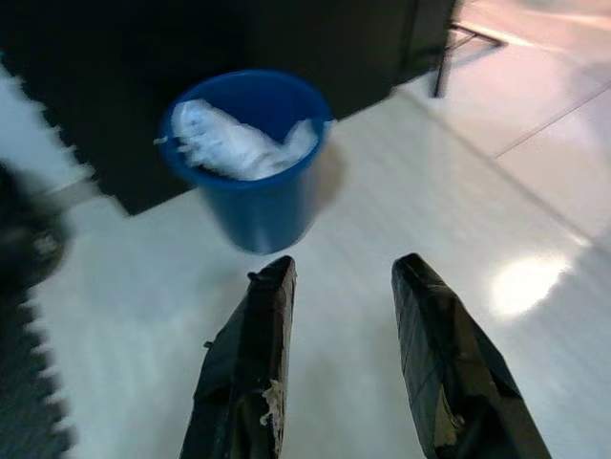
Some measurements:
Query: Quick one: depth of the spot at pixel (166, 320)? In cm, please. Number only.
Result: 77
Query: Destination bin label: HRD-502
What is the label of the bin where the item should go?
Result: The destination bin label is HRD-502.
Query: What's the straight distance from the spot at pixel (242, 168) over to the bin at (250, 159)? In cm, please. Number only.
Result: 2
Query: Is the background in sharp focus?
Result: No, the background looks blurry.
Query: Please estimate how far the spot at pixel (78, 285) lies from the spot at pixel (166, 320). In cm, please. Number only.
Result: 21
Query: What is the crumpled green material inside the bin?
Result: It's white, not green.
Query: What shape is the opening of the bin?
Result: Round
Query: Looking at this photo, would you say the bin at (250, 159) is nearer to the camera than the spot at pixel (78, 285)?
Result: Yes.
